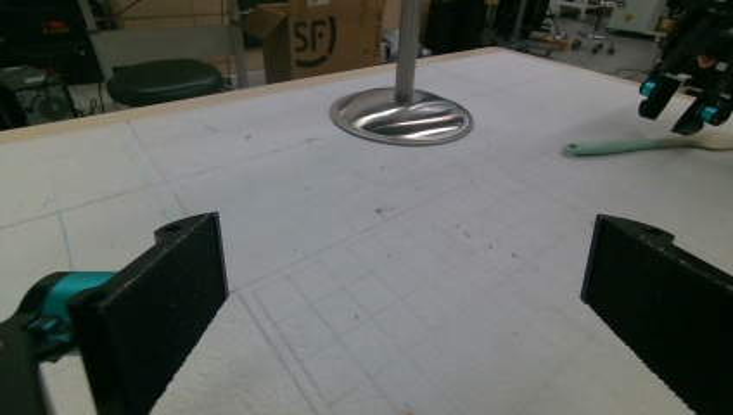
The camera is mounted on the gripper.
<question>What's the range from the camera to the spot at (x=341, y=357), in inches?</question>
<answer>6.6 in.</answer>
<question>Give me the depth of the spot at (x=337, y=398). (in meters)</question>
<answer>0.152 m.</answer>
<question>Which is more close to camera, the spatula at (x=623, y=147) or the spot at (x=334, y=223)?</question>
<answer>The spot at (x=334, y=223).</answer>
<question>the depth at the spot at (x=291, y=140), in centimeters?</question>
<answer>33.9 cm.</answer>
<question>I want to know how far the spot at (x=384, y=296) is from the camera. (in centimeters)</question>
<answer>19.6 cm.</answer>
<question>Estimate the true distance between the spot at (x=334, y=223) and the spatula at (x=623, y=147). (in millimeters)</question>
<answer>292 mm.</answer>
